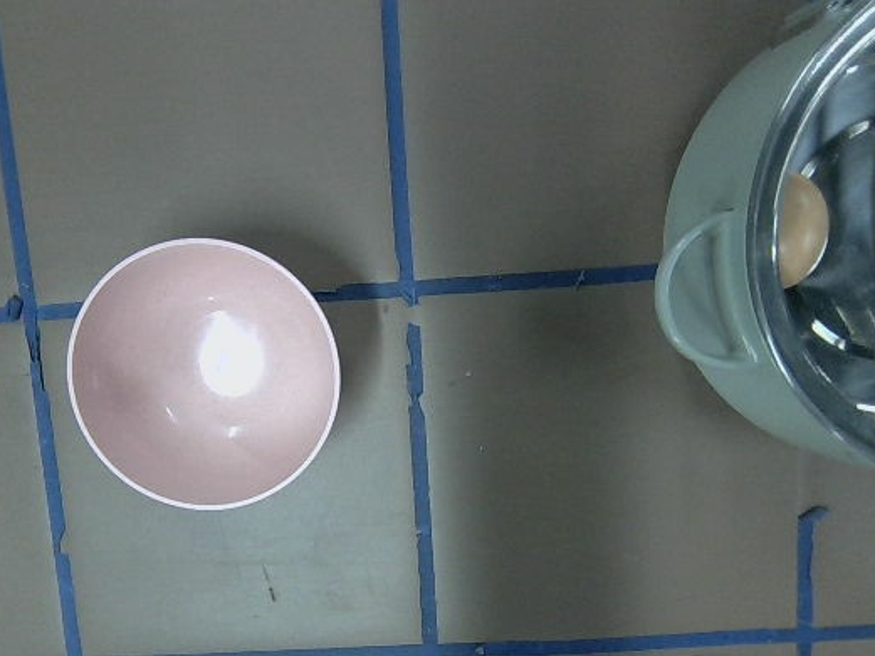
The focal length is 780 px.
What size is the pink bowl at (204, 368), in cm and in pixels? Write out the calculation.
Real size ≈ 14.7 cm
Edges: (203, 239), (203, 509)
Size in the image = 509 − 239 = 270 px
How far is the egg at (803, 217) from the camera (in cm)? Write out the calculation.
Real size ≈ 5.1 cm
Edges: (803, 177), (803, 277)
Size in the image = 277 − 177 = 100 px
Depth = focal length × real size ÷ size in the image = 780 × 5.1 ÷ 100 = 39.8 cm
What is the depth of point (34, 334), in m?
0.492
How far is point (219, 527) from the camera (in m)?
0.507
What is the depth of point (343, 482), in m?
0.498
